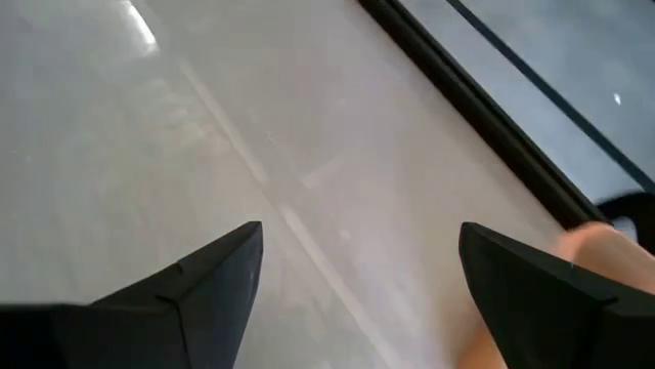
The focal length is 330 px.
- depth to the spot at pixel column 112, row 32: 0.29m.
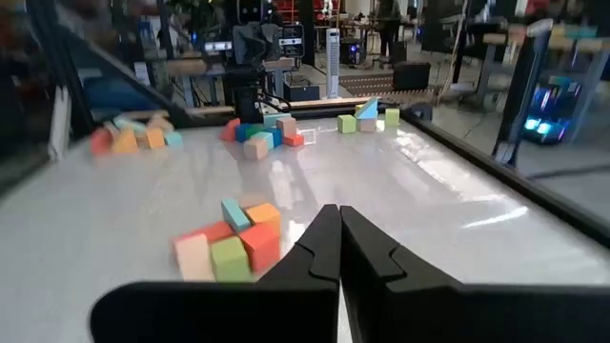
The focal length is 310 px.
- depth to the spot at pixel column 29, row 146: 0.66m.
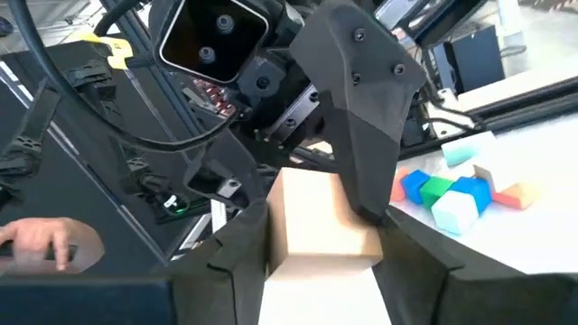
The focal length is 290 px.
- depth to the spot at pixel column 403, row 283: 0.08m.
